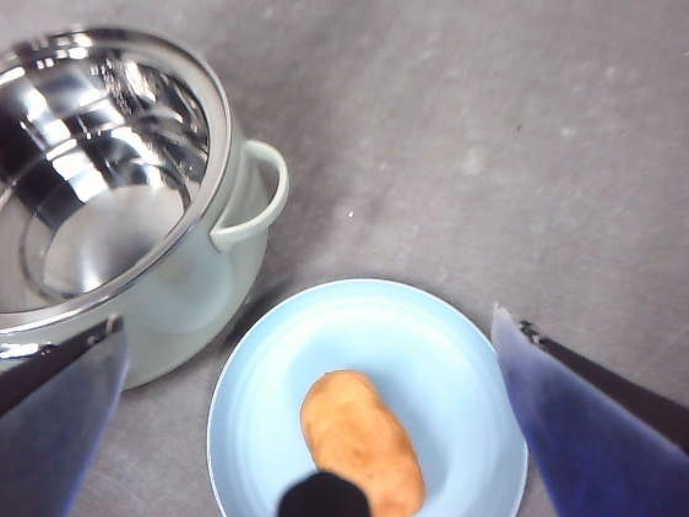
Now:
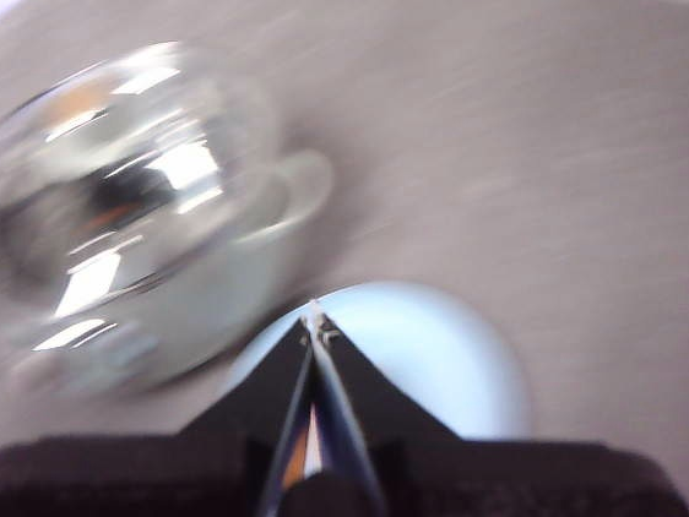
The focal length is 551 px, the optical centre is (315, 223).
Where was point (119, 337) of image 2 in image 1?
hidden
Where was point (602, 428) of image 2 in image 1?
hidden
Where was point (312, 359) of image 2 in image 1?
on the gripper
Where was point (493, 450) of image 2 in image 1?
on the gripper
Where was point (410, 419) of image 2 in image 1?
on the gripper
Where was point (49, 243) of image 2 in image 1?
out of view
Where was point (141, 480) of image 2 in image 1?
on the gripper
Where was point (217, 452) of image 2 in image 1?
on the gripper
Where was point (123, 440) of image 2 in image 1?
on the gripper
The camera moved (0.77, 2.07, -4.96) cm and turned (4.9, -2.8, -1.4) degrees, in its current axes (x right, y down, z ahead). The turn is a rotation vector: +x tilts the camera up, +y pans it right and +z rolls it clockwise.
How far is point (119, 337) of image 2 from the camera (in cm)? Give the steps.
Same point in image 1: hidden, so can't triangulate
Depth ≈ 35.5 cm
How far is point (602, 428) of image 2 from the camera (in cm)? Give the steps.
Same point in image 1: hidden, so can't triangulate
Depth ≈ 37.9 cm
